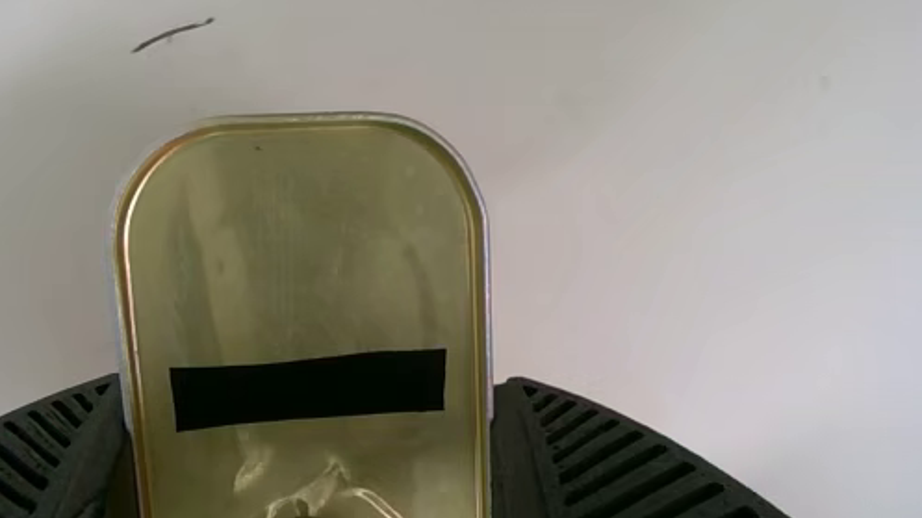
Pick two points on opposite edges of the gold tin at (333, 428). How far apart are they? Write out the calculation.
True size: about 5.6 cm
Opposite edges: (134, 435), (486, 423)
Size in pixels = sqrt((486 - 134)^2 + (435 - 423)^2) = 352 px
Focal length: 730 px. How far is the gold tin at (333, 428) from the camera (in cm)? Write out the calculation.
Distance = focal length * true size / size in pixels = 730 * 5.6 / 352 = 11.6 cm
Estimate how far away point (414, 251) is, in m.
0.114
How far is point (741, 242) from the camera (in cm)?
20.9
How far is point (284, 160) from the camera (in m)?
0.111
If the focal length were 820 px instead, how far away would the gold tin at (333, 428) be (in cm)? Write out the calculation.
Distance = focal length * true size / size in pixels = 820 * 5.6 / 352 = 13.0 cm
